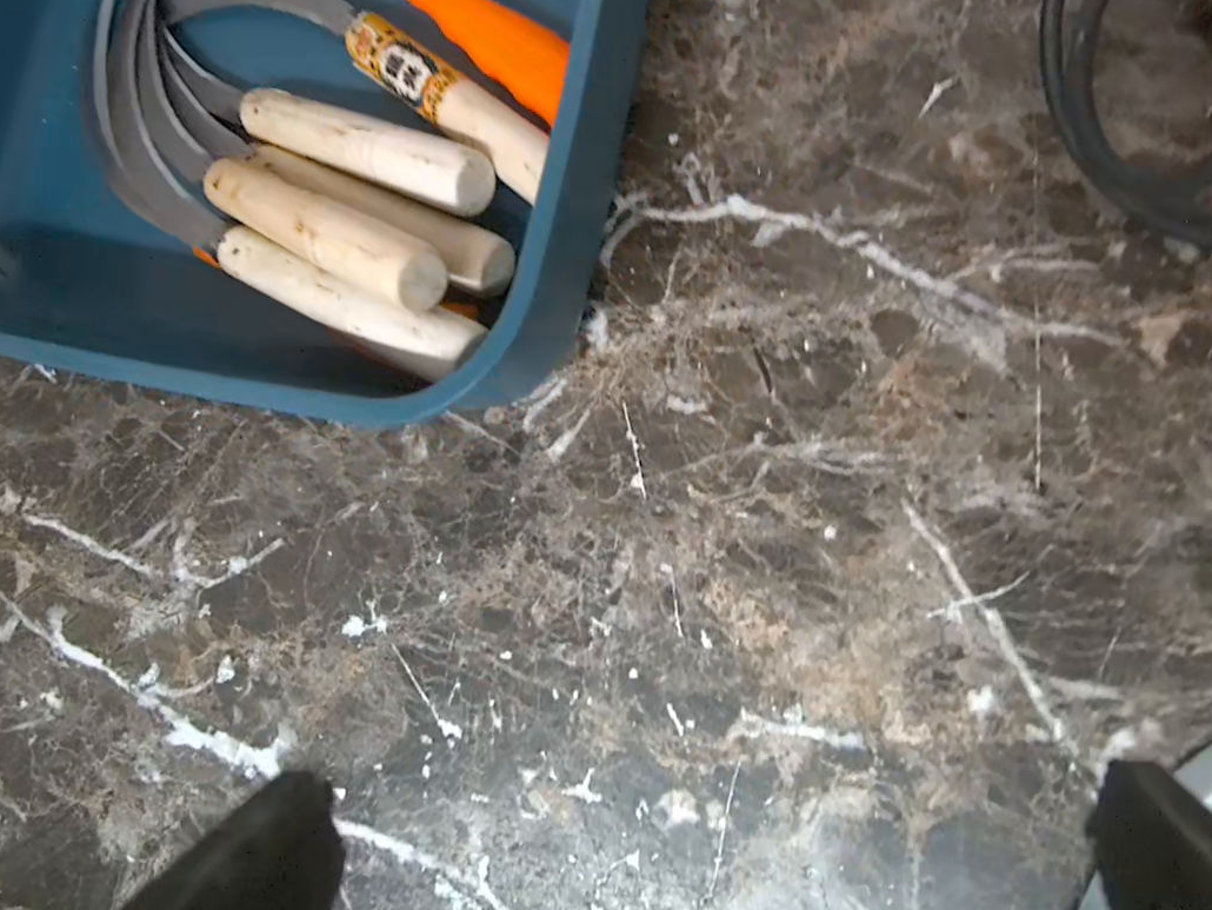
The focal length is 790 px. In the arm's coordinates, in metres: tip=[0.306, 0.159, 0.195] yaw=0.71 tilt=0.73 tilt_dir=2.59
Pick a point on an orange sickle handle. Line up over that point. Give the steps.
Orange sickle handle: pixel (520, 52)
Going straight down, the gripper lands at: (862, 646)
Error right in the picture ≈ -0.122 m
Error up in the picture ≈ 0.206 m
Picture right, in the arm's axes = (cos(yaw), sin(yaw)) = (cos(0.71), sin(0.71)) = (0.758, 0.652)
Picture up, in the arm's axes = (-sin(yaw), cos(yaw)) = (-0.652, 0.758)
Move = error right × picture right + error up × picture up = -0.122 × (0.758, 0.652) + 0.206 × (-0.652, 0.758) = (-0.227, 0.077) m
New position = tip + move = (0.306, 0.159) + (-0.227, 0.077) = (0.079, 0.236) m
Length of the move = √((-0.227)² + 0.077²) = 0.240 m
Already lined up (within 0.02 m)? 0.240 ≥ 0.02, so no
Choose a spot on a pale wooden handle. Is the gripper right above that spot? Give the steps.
Pale wooden handle: pixel (410, 160)
Going straight down, the gripper lands at: (862, 646)
Error right in the picture ≈ -0.157 m
Error up in the picture ≈ 0.161 m
Picture right, in the arm's axes = (cos(yaw), sin(yaw)) = (cos(0.71), sin(0.71)) = (0.758, 0.652)
Picture up, in the arm's axes = (-sin(yaw), cos(yaw)) = (-0.652, 0.758)
Move = error right × picture right + error up × picture up = -0.157 × (0.758, 0.652) + 0.161 × (-0.652, 0.758) = (-0.224, 0.020) m
New position = tip + move = (0.306, 0.159) + (-0.224, 0.020) = (0.082, 0.179) m
Length of the move = √((-0.224)² + 0.020²) = 0.225 m
Lined up (within 0.02 m)? 0.225 ≥ 0.02, so no
